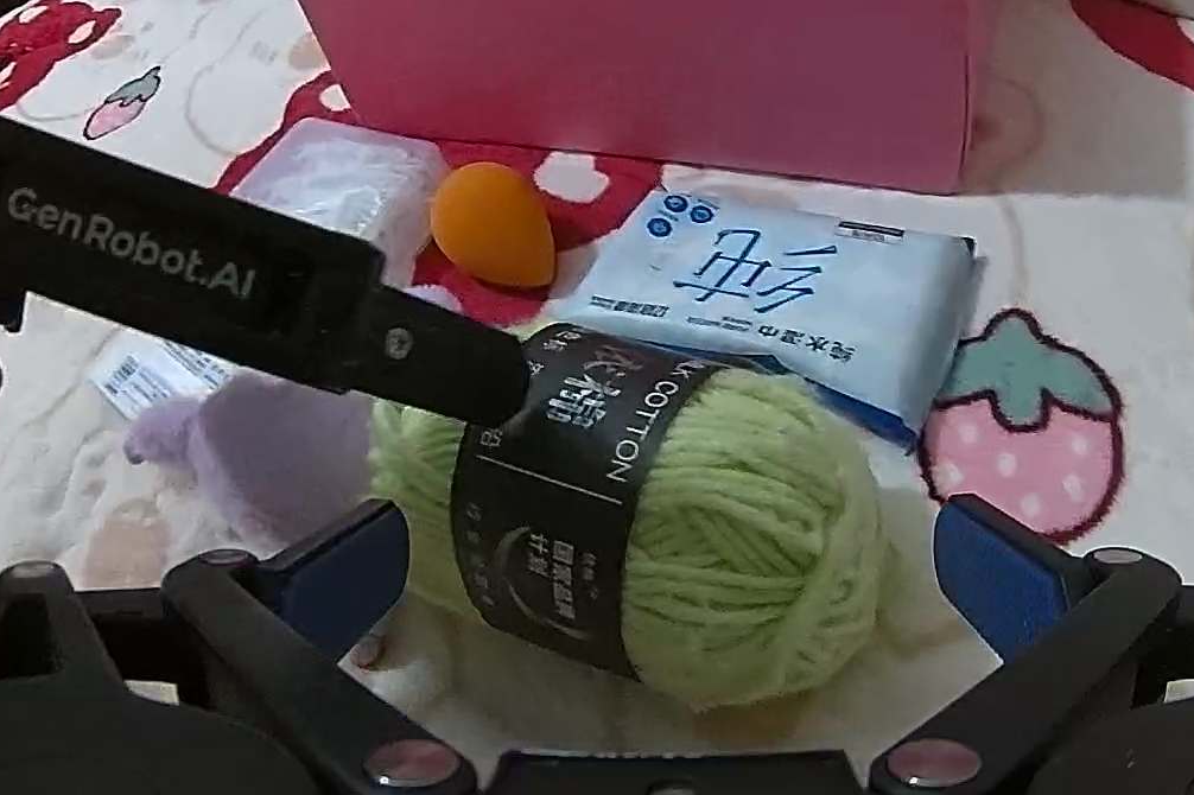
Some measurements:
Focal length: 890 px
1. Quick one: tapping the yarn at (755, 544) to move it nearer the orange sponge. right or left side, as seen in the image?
right
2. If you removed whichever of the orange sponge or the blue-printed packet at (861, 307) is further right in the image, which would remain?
the orange sponge
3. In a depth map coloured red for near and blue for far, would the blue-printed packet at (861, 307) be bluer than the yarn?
yes
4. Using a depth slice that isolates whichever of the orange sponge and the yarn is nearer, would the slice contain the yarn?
yes
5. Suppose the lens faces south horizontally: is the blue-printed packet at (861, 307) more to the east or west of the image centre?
west
